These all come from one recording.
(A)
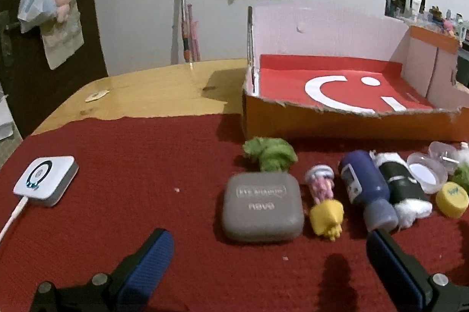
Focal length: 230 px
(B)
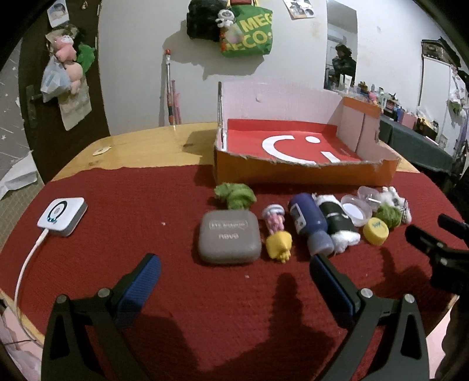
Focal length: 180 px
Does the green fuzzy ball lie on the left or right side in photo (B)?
Right.
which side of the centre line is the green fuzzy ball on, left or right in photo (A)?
Right.
